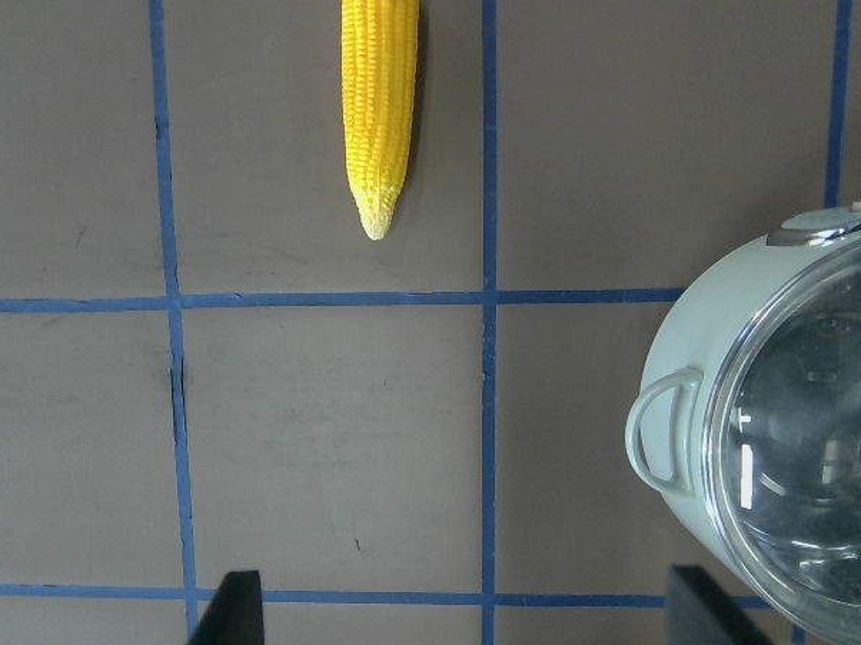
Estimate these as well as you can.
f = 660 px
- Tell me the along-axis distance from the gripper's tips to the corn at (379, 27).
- That'd be 30.0 cm.
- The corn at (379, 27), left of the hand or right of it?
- Looks like left.
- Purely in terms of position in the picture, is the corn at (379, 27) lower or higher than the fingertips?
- In the picture, the corn at (379, 27) appears higher than the fingertips.
